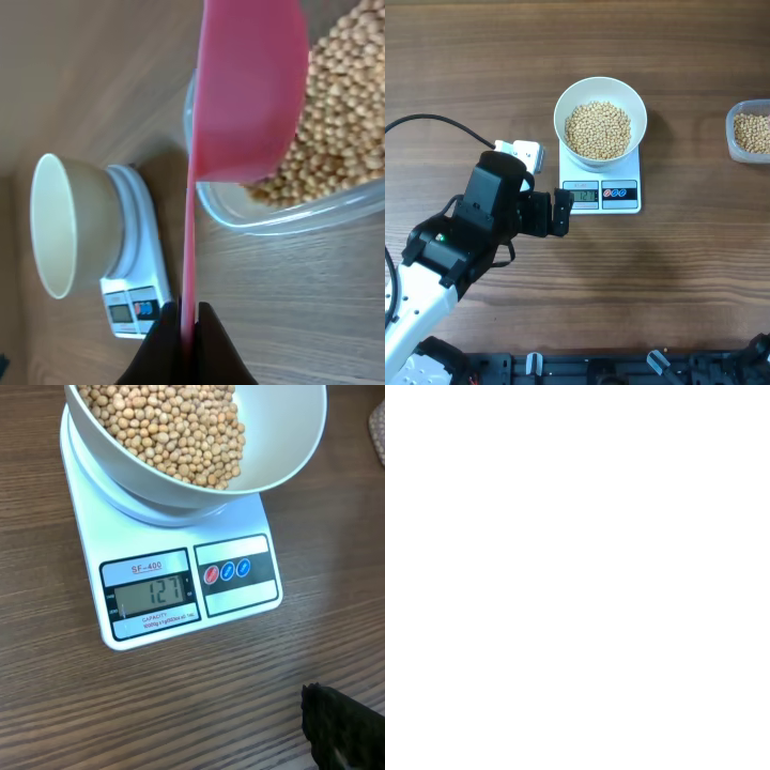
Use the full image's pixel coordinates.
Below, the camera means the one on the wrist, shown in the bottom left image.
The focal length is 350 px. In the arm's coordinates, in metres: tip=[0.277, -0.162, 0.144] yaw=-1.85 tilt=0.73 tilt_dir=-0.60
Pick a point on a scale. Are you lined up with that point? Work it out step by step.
Scale: at (181, 588)
Spot straight below the gripper: (88, 675)
Error right in the picture ≈ 0.063 m
Error up in the picture ≈ 0.063 m
Picture right, in the arm's axes = (cos(yaw), sin(yaw)) = (cos(-1.85), sin(-1.85)) = (-0.276, -0.961)
Picture up, in the arm's axes = (-sin(yaw), cos(yaw)) = (0.961, -0.276)
Move = error right × picture right + error up × picture up = 0.063 × (-0.276, -0.961) + 0.063 × (0.961, -0.276) = (0.043, -0.078) m
New position = tip + move = (0.277, -0.162) + (0.043, -0.078) = (0.320, -0.240) m
Distance to move = √(0.043² + (-0.078)²) = 0.089 m
Lined up (within 0.02 m)? 0.089 ≥ 0.02, so no
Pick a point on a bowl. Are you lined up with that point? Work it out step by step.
Bowl: at (285, 459)
Spot straight below the gripper: (88, 675)
Error right in the picture ≈ 0.108 m
Error up in the picture ≈ 0.135 m
Picture right, in the arm's axes = (cos(yaw), sin(yaw)) = (cos(-1.85), sin(-1.85)) = (-0.276, -0.961)
Picture up, in the arm's axes = (-sin(yaw), cos(yaw)) = (0.961, -0.276)
Move = error right × picture right + error up × picture up = 0.108 × (-0.276, -0.961) + 0.135 × (0.961, -0.276) = (0.100, -0.141) m
New position = tip + move = (0.277, -0.162) + (0.100, -0.141) = (0.377, -0.303) m
Distance to move = √(0.100² + (-0.141)²) = 0.173 m
Lined up (within 0.02 m)? 0.173 ≥ 0.02, so no
